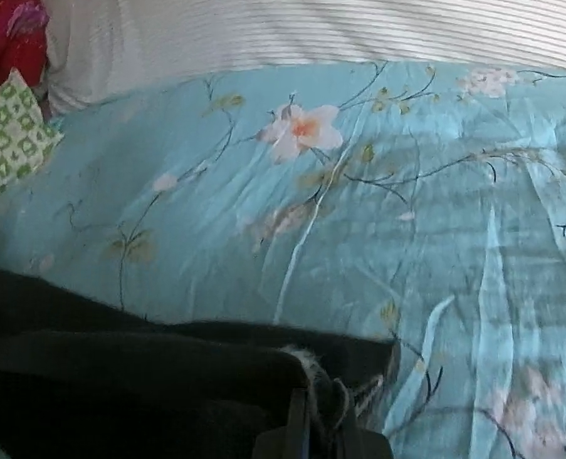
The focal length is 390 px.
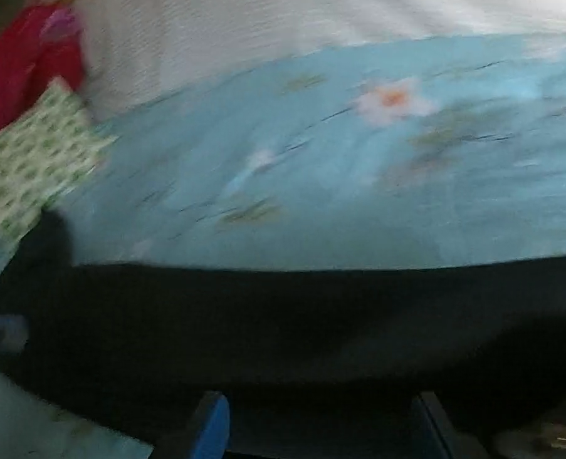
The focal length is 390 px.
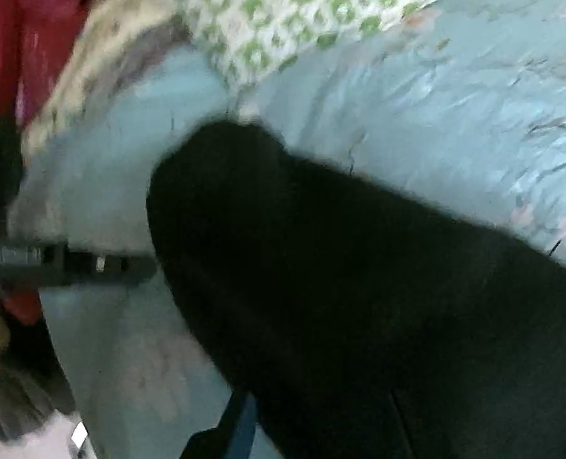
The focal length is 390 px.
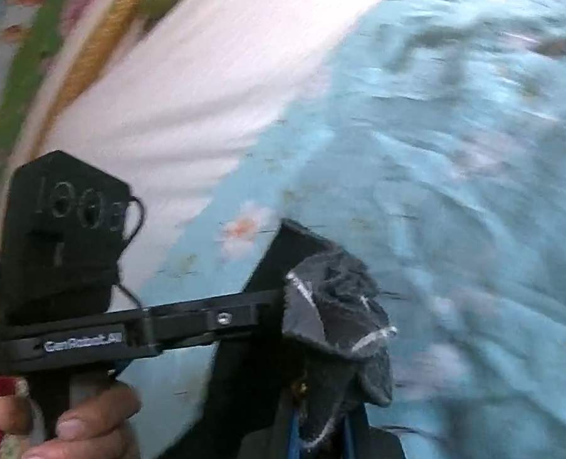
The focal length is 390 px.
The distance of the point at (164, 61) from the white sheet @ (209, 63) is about 9 cm.
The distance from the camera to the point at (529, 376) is 10 cm.
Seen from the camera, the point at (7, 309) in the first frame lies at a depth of 28 cm.
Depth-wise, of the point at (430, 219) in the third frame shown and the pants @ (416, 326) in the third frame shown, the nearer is the pants @ (416, 326) in the third frame shown.
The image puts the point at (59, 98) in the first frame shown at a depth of 82 cm.
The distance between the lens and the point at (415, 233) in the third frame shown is 19 cm.
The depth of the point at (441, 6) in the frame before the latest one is 47 cm.
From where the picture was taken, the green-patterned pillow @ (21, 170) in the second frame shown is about 65 cm away.
